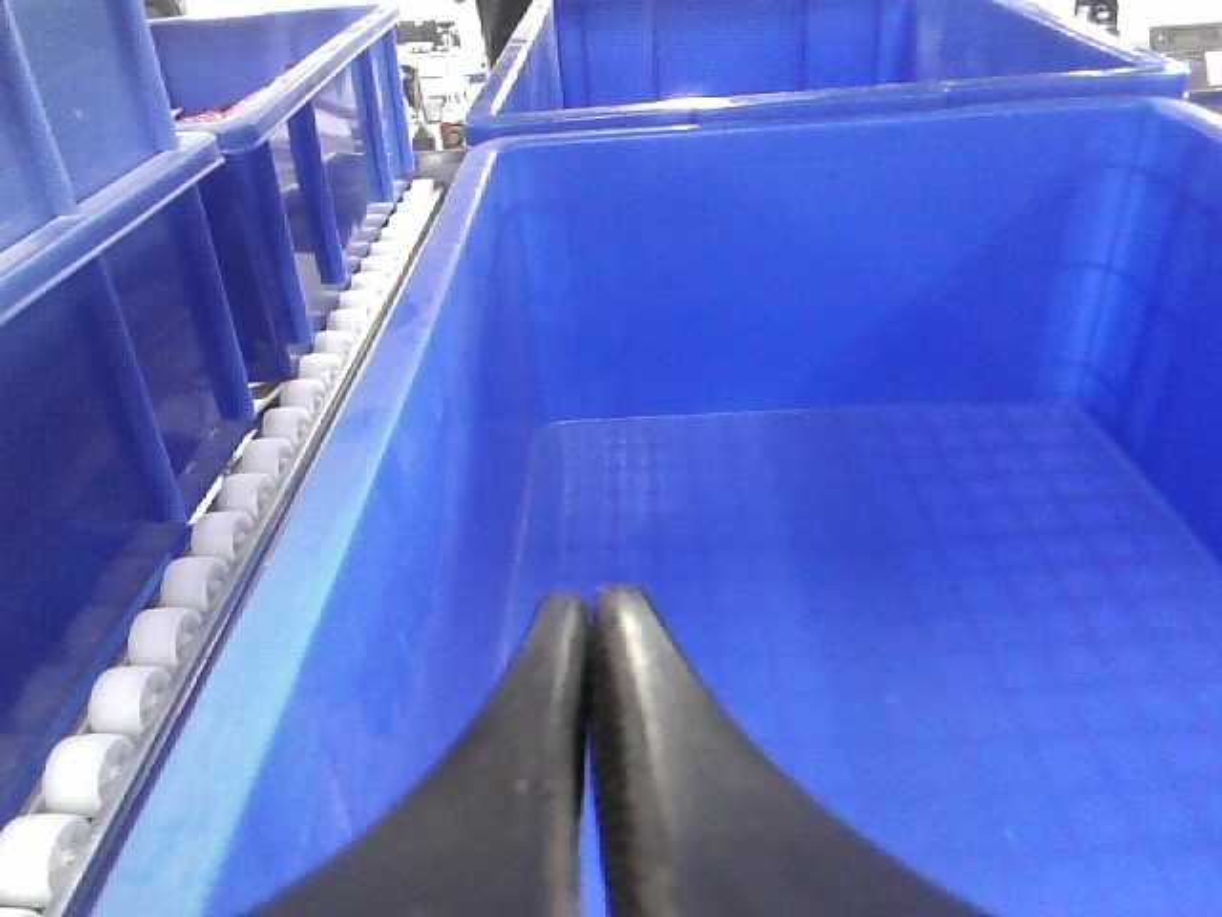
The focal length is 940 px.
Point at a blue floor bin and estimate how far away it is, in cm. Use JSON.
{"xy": [583, 65], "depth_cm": 88.7}
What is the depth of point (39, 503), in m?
0.385
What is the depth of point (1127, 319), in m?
0.456
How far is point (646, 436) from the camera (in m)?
0.514
